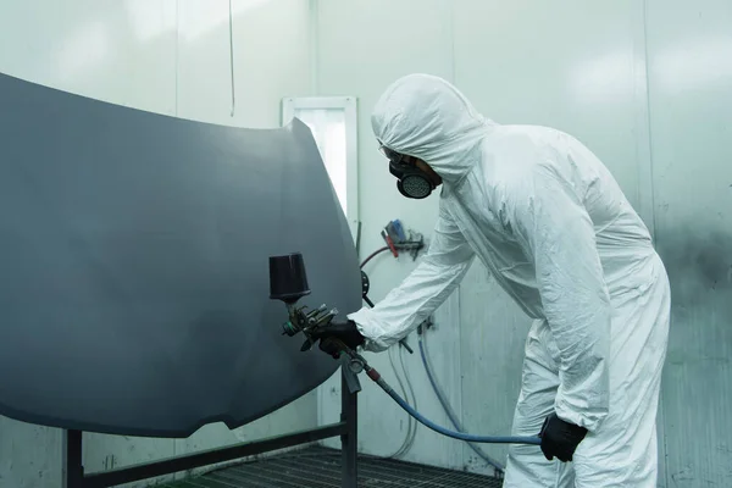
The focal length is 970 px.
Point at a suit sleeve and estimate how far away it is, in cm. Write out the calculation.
Location: (567, 290)
Edge pixels: (543, 166), (594, 427)
Apparent span = √((594 - 543)² + (427 - 166)²) = 266 px
Actual span ≈ 53.6 cm
Depth = focal length × actual span / apparent span = 970 × 53.6 / 266 = 195.5 cm
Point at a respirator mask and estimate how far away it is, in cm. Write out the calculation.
Location: (408, 175)
Edge pixels: (382, 145), (427, 195)
Apparent span = √((427 - 382)² + (195 - 145)²) = 67 px
Actual span ≈ 15.3 cm
Depth = focal length × actual span / apparent span = 970 × 15.3 / 67 = 221.5 cm
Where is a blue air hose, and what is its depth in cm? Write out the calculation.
Location: (434, 425)
Edge pixels: (347, 351), (539, 444)
Apparent span = √((539 - 347)² + (444 - 351)²) = 213 px
Actual span ≈ 46.2 cm
Depth = focal length × actual span / apparent span = 970 × 46.2 / 213 = 210.4 cm
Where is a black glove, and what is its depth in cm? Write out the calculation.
Location: (338, 337)
Edge pixels: (314, 338), (360, 333)
Apparent span = √((360 - 314)² + (338 - 333)²) = 46 px
Actual span ≈ 11.0 cm
Depth = focal length × actual span / apparent span = 970 × 11.0 / 46 = 232.0 cm
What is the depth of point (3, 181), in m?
1.98
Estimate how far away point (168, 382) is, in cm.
210.3
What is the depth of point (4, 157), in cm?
199.7
